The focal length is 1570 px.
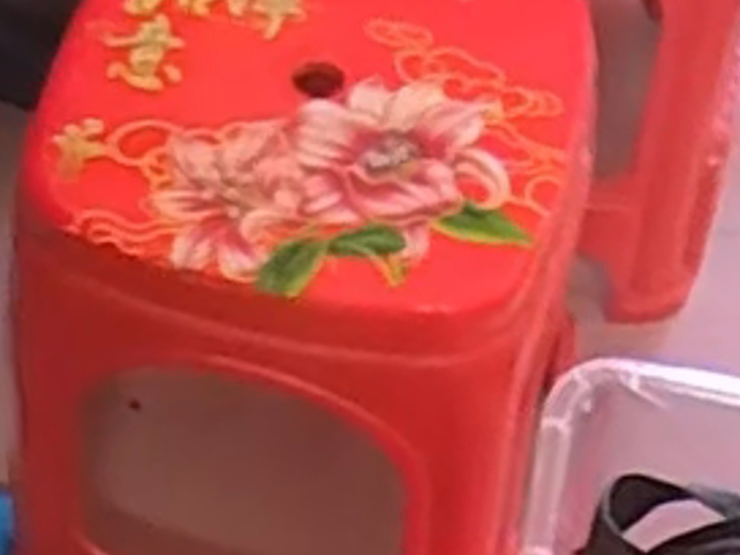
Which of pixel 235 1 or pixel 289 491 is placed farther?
pixel 289 491

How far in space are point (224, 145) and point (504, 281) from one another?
0.150 metres

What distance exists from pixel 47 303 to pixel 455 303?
0.200 metres

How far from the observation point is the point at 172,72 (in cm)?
79.1

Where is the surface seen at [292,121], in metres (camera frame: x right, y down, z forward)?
(-0.038, -0.077, 0.773)

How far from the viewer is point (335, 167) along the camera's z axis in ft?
2.497

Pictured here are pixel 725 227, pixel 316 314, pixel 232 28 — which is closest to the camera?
pixel 316 314

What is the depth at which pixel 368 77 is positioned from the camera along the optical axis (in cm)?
79.7

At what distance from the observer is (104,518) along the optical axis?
1.045 meters

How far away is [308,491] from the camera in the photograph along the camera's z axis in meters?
1.190

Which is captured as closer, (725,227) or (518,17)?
(518,17)

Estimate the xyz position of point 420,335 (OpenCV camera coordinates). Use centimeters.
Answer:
(2.3, 2.7, 74.0)

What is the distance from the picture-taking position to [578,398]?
48.9 centimetres

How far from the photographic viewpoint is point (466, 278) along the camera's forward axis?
73.2 centimetres

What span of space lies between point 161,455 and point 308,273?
0.490 m

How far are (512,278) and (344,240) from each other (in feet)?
0.267

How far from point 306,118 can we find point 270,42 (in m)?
0.059

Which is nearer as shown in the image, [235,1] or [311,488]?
[235,1]

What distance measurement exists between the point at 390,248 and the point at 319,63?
0.400 feet

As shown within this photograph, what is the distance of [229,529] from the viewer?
1187mm

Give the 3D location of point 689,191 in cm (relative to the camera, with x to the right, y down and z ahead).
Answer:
(23.2, -6.2, 115.7)

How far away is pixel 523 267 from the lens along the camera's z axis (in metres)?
0.744

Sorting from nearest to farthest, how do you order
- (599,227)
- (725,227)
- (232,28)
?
(232,28) < (599,227) < (725,227)
